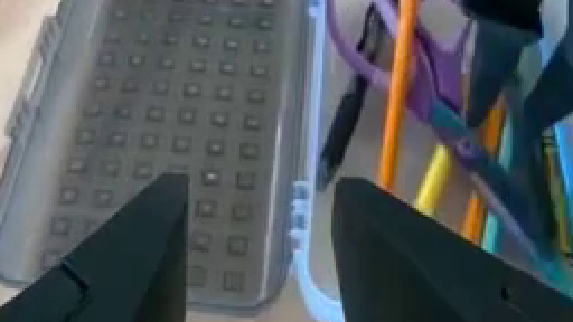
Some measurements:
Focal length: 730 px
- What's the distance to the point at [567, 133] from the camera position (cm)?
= 36.8
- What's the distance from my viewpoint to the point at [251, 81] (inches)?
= 15.2
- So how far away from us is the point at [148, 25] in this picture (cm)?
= 40.2
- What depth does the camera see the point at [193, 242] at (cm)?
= 33.7
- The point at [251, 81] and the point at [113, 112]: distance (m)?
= 0.075
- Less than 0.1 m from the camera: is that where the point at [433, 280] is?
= Yes
